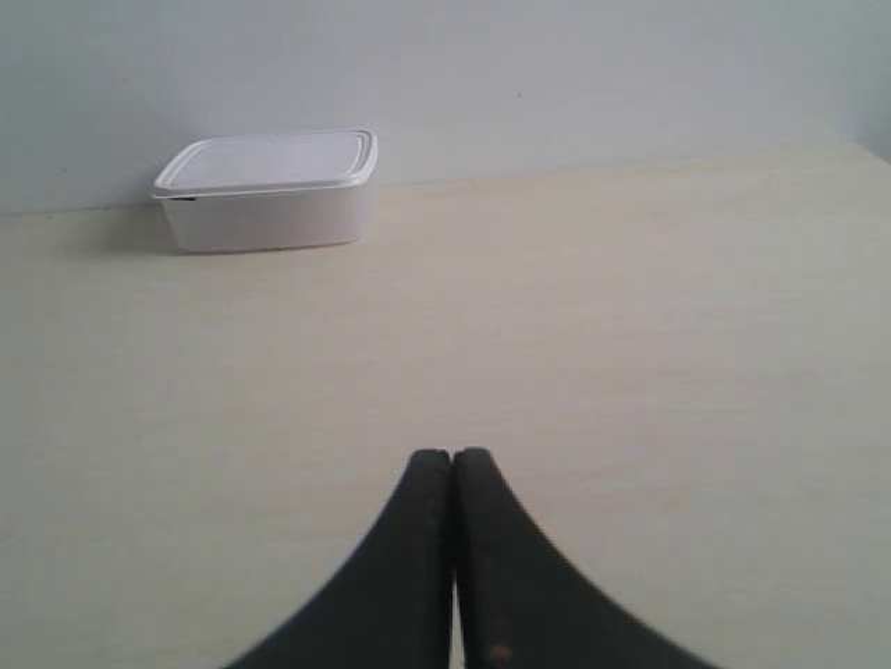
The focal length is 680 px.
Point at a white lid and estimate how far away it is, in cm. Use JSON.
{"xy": [298, 160], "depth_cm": 62.2}
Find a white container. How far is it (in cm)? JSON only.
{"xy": [258, 191], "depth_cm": 58.2}
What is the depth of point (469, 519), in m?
0.092
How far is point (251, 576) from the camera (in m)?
0.328
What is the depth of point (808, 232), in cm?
56.2
